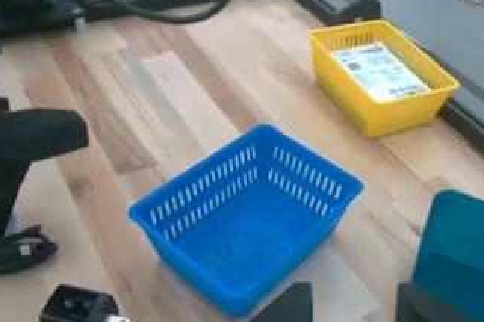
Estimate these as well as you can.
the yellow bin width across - 17 cm
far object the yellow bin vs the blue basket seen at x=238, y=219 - the yellow bin
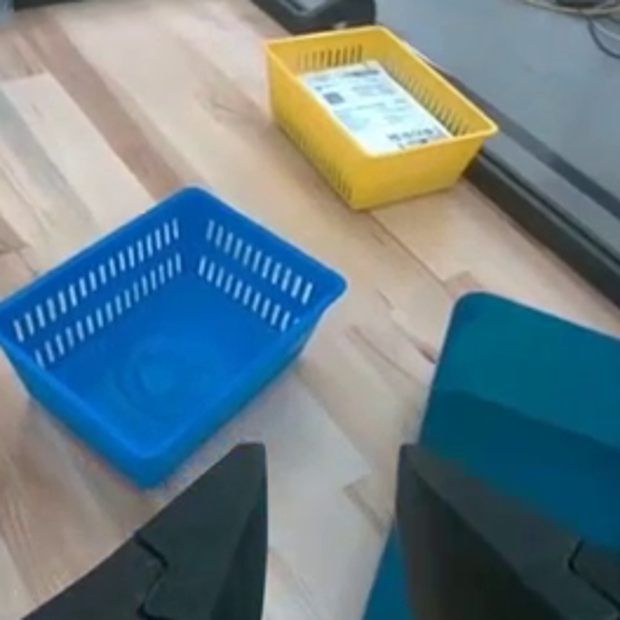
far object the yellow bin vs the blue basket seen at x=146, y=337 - the yellow bin
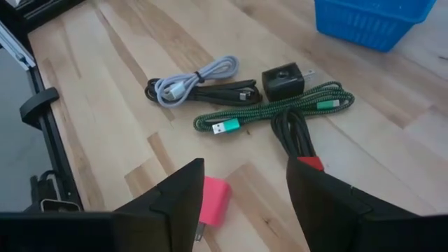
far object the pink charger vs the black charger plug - the black charger plug
